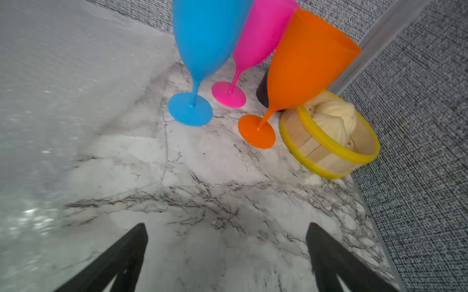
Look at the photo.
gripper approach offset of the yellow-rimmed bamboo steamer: 0.160 m
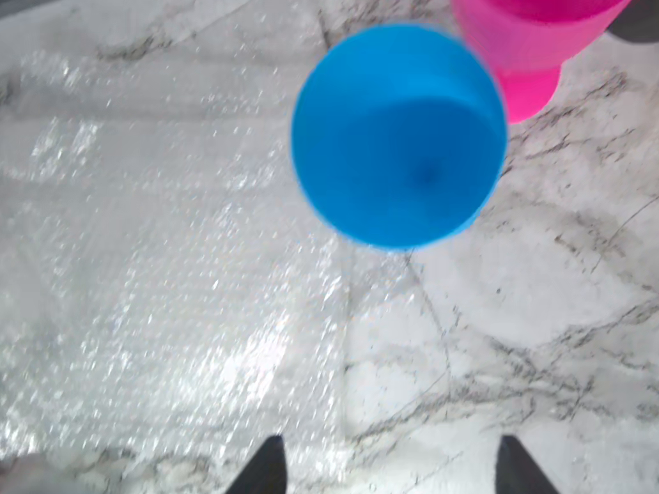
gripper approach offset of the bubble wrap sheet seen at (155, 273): 0.248 m
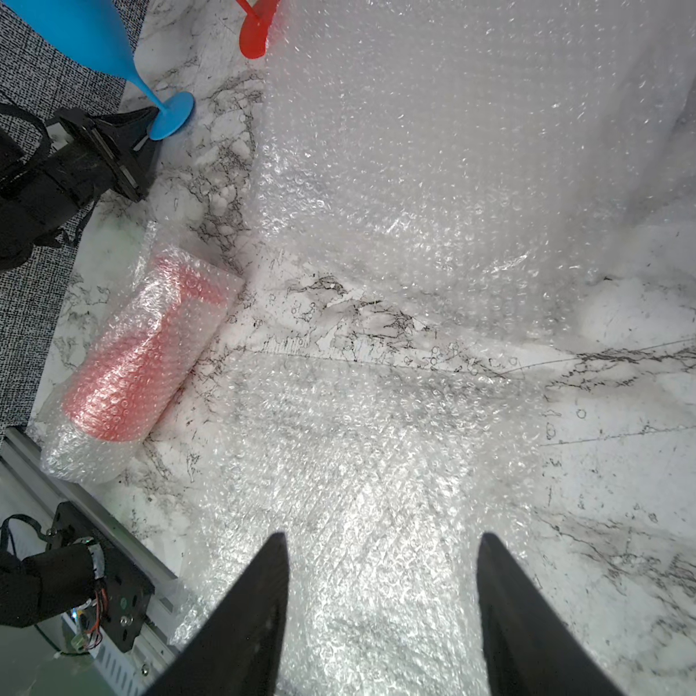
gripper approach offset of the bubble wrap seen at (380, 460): 0.182 m
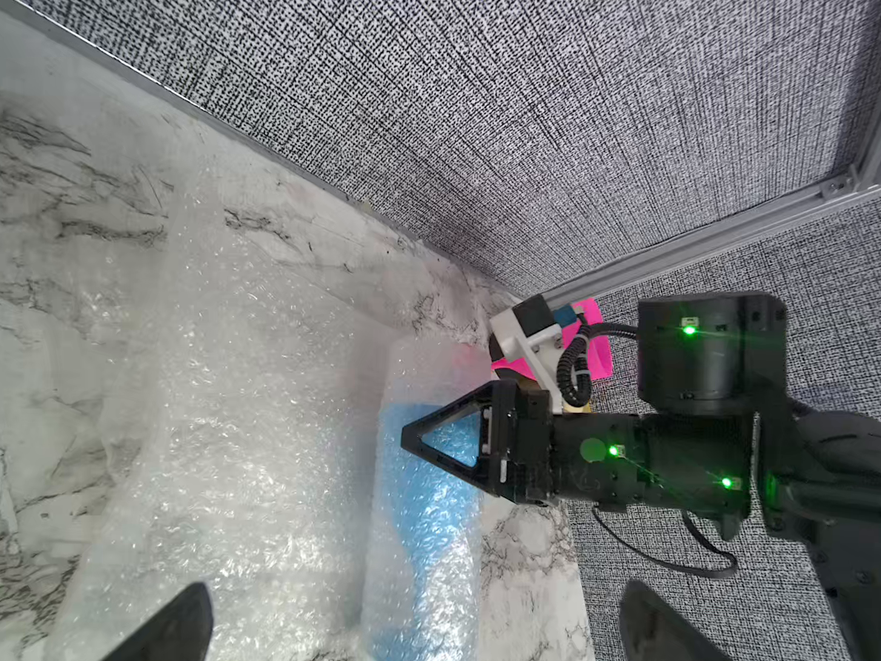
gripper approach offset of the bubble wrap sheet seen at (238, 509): 0.137 m
